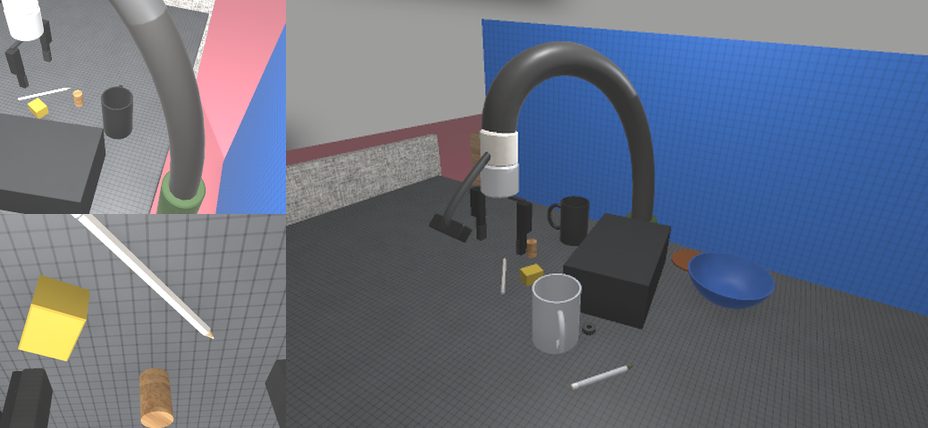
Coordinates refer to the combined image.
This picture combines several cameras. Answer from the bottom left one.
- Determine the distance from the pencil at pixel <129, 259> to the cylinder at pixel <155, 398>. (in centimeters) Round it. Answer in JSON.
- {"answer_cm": 11}
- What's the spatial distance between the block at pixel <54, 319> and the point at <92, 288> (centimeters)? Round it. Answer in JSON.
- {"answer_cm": 3}
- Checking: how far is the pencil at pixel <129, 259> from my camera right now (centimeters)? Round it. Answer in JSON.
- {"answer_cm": 18}
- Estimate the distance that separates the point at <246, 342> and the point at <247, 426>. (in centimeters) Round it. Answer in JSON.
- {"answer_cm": 12}
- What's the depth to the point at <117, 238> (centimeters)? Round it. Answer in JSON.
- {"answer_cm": 18}
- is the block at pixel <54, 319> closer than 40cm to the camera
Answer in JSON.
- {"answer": true}
